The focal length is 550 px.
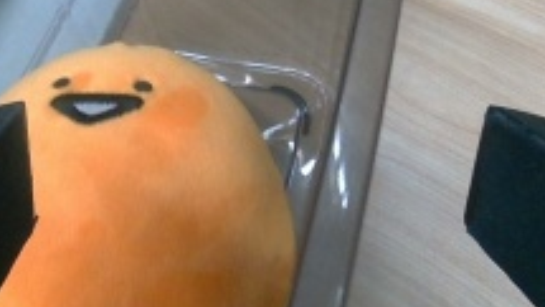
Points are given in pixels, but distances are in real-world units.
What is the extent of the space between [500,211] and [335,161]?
0.118 feet

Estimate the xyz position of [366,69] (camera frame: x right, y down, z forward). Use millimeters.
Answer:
(22, -20, 135)

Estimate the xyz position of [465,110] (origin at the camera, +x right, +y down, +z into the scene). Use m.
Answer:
(0.088, -0.021, 0.271)

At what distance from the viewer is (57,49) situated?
30.8cm

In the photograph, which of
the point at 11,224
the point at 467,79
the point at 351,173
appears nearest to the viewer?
the point at 11,224

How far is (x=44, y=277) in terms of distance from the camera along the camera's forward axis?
130 millimetres

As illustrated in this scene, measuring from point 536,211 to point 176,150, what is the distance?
3.77 inches

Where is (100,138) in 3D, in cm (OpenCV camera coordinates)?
(-4.9, -0.4, 15.2)

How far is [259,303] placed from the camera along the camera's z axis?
16.3 centimetres

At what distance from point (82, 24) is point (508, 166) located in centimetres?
27.9

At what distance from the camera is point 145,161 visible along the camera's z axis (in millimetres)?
152

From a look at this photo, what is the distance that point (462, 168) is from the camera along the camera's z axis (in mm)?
258

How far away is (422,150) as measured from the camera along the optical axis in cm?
26.3

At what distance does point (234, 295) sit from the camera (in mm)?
156

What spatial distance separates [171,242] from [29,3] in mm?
250

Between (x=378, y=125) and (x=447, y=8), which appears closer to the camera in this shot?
(x=378, y=125)

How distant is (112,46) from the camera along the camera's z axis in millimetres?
184

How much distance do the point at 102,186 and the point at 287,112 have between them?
0.146 metres

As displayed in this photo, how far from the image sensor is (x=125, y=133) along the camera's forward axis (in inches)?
6.11

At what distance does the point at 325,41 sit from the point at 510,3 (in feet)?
0.314

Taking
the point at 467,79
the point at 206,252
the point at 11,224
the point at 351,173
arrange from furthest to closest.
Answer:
the point at 467,79 → the point at 206,252 → the point at 351,173 → the point at 11,224

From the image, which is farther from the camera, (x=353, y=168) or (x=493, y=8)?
(x=493, y=8)

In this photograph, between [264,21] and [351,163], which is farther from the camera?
[264,21]
